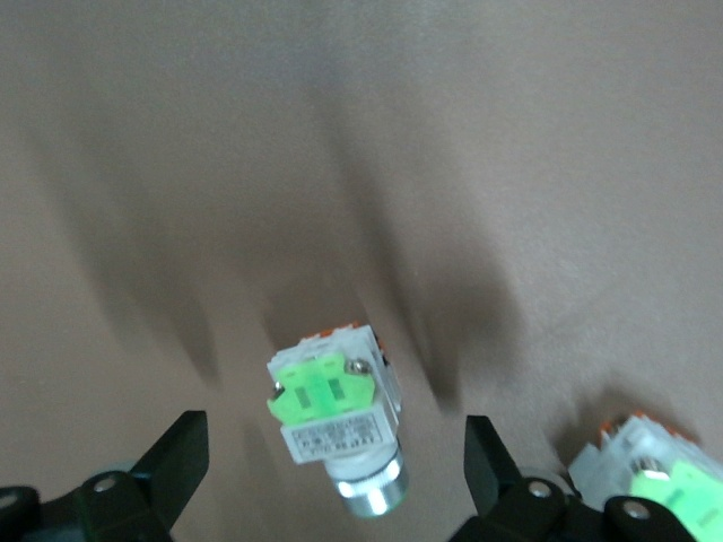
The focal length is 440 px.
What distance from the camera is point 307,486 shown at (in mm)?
181

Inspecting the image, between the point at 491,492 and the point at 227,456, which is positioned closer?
the point at 491,492

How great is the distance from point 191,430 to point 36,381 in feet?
0.337

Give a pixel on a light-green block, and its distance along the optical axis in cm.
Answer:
[327, 386], 13.4 cm

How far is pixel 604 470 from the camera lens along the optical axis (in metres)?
0.150

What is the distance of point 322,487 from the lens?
0.180 metres

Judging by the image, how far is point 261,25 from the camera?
14.3 centimetres

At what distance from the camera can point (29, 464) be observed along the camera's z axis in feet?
0.660

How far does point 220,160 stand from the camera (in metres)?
0.155

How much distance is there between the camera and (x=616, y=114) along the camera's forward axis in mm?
133

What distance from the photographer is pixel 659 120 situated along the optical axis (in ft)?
0.433

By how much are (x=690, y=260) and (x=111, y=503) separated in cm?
17.7

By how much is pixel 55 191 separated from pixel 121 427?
102mm

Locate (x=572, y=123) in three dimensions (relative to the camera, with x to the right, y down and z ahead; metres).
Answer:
(0.065, -0.048, 0.136)

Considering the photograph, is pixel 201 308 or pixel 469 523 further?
pixel 201 308

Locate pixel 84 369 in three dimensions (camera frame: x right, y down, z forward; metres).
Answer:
(-0.119, 0.040, 0.184)

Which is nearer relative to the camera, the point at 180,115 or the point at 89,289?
the point at 180,115
